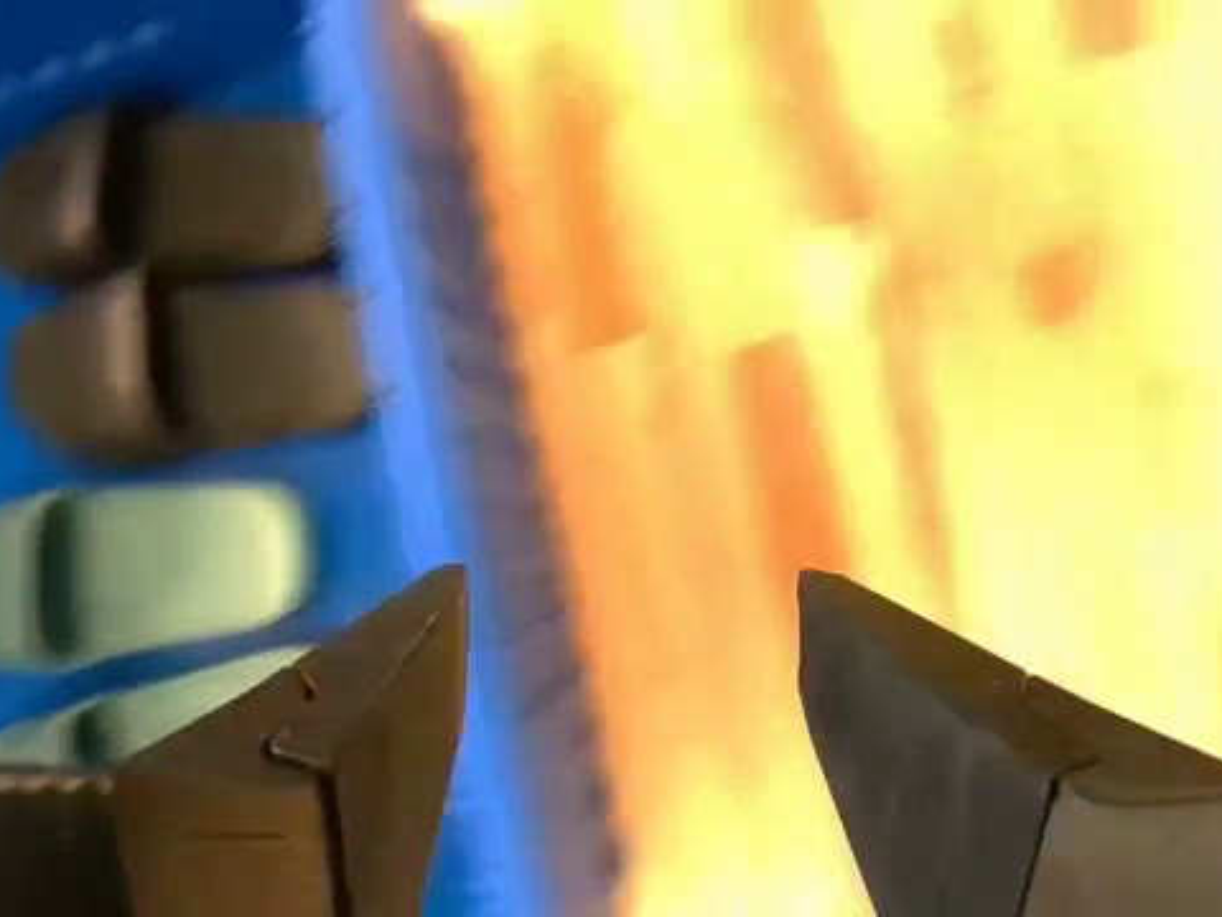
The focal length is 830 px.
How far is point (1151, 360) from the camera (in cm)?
35.9
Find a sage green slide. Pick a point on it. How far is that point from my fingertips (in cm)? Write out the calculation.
Where the fingertips would meet: pixel (647, 609), depth ≈ 11.0 cm
Sage green slide: pixel (98, 574), depth ≈ 47.0 cm
Ahead = object depth - fingertip depth = 47.0 - 11.0 = 36.0 cm
Right of the fingertips ≈ -28.2 cm
Down from the fingertips ≈ 4.3 cm
Straight-line distance = √(ahead² + right² + down²) = √(36.0² + (-28.2)² + 4.3²) = 45.9 cm
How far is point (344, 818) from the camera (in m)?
0.064
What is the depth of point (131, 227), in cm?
46.6
